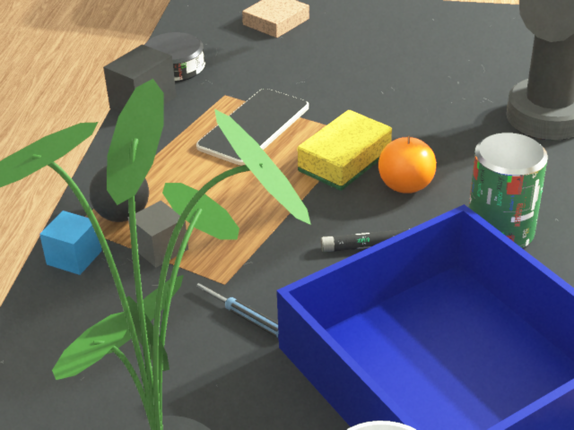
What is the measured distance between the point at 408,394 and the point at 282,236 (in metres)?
0.263

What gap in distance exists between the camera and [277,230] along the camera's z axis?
112.7 centimetres

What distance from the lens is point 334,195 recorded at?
1.175 meters

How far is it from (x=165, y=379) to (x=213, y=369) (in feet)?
0.151

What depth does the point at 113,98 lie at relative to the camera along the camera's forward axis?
1.317 m

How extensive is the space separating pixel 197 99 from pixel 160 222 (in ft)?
1.039

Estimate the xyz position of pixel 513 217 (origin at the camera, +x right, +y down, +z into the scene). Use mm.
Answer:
(236, 2, 1054)

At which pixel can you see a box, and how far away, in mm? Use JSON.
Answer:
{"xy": [275, 16], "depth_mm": 1474}

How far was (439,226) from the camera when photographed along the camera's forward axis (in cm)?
101.6

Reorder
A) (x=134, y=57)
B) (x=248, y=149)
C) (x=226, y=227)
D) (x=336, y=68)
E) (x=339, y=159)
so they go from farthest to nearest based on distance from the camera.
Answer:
(x=336, y=68), (x=134, y=57), (x=339, y=159), (x=226, y=227), (x=248, y=149)

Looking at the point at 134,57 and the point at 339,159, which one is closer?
the point at 339,159

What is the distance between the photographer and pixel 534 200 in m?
1.051

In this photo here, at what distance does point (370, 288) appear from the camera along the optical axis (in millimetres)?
1007

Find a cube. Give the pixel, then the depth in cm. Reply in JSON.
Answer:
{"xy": [70, 243], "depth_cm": 105.2}

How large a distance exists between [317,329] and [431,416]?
5.16 inches

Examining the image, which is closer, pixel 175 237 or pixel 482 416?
pixel 175 237

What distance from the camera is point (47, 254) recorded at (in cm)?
108.0

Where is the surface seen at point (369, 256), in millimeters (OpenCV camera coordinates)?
(80, 40, 978)

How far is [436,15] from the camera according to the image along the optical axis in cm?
151.4
